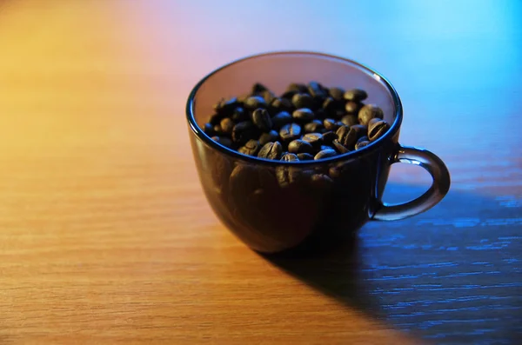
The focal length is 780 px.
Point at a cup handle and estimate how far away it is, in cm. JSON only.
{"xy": [425, 197], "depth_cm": 31.7}
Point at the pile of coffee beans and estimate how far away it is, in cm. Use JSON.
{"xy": [296, 122], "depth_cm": 35.0}
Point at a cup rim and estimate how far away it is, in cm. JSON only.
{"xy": [300, 163], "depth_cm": 28.6}
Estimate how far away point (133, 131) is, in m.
0.429
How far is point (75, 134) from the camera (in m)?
0.430
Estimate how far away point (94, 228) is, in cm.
36.0
